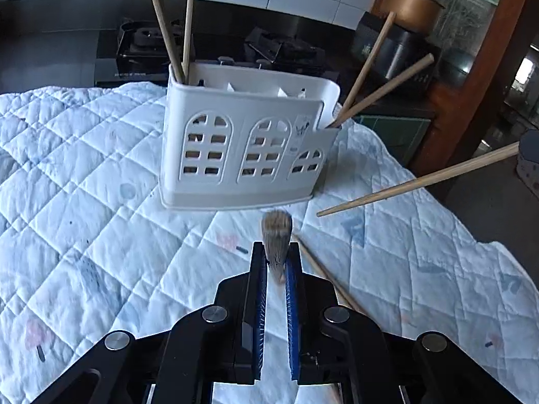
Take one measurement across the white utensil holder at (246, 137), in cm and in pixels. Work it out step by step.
Real span ≈ 15.8 cm
Opposite edges: (245, 207), (255, 69)
Span in the image = √((255 − 245)² + (207 − 69)²) = 138 px
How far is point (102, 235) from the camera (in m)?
0.277
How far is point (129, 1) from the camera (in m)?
0.837
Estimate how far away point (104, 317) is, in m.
0.214
